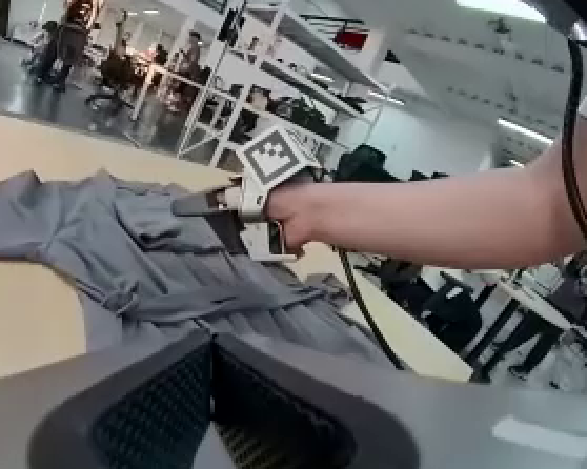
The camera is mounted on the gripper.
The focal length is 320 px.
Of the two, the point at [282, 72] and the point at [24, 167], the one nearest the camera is the point at [24, 167].
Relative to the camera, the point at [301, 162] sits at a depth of 37 cm.
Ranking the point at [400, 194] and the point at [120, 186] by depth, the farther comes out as the point at [120, 186].
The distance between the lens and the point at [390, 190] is 36 cm.
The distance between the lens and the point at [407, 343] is 67 cm.
